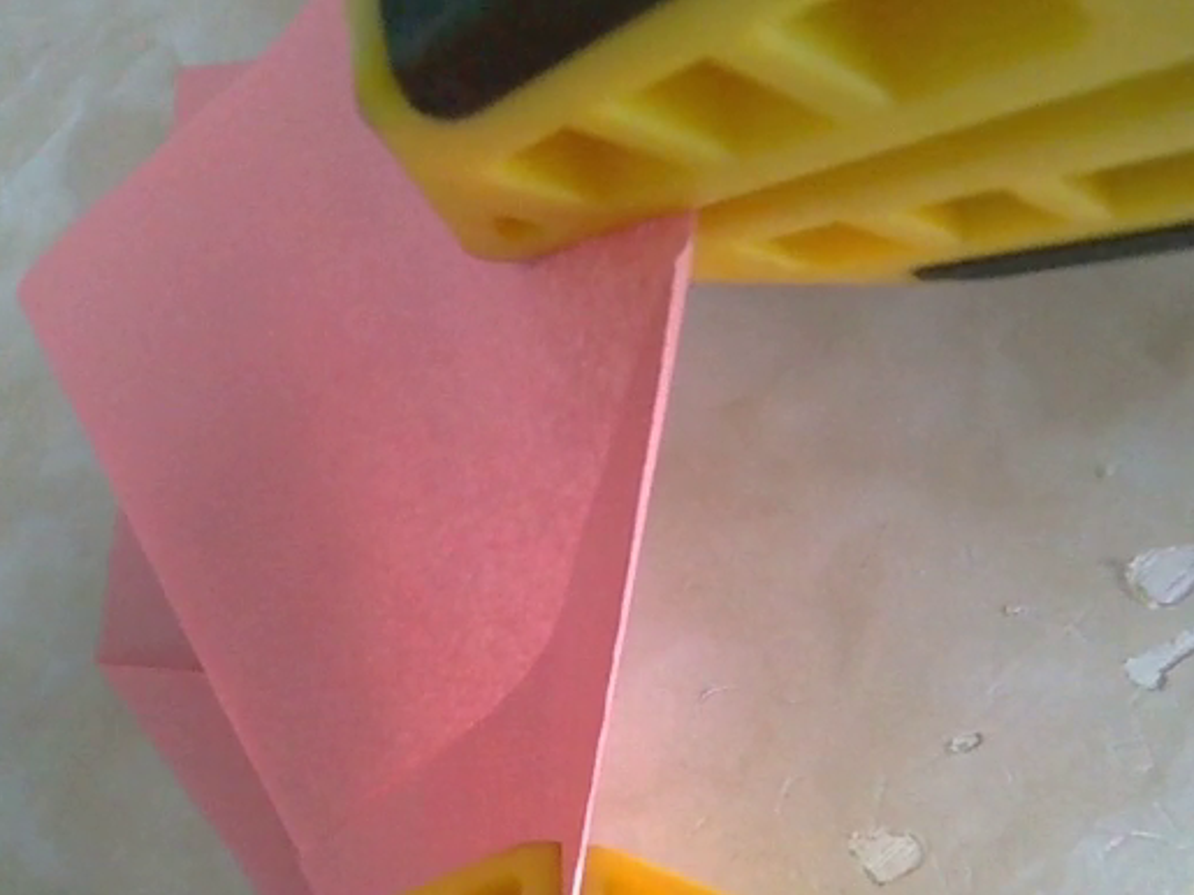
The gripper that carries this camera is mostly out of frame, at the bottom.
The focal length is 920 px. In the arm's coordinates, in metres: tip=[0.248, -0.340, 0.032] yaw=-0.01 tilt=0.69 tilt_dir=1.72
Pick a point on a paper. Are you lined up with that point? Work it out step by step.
Paper: at (374, 441)
Where the gripper would land if lowered straight down: (586, 870)
Offset right in the picture ~ -0.024 m
Offset up in the picture ~ 0.051 m
Picture right, in the arm's axes = (cos(yaw), sin(yaw)) = (cos(-0.01), sin(-0.01)) = (1.000, -0.010)
Picture up, in the arm's axes = (-sin(yaw), cos(yaw)) = (0.010, 1.000)
Move = offset right * picture right + offset up * picture up = -0.024 * (1.000, -0.010) + 0.051 * (0.010, 1.000) = (-0.023, 0.051) m
Target = tip + move = (0.248, -0.340) + (-0.023, 0.051) = (0.225, -0.289) m
Distance to move = sqrt((-0.023)**2 + 0.051**2) = 0.056 m
Lined up (within 0.02 m)? 0.056 >= 0.02, so no
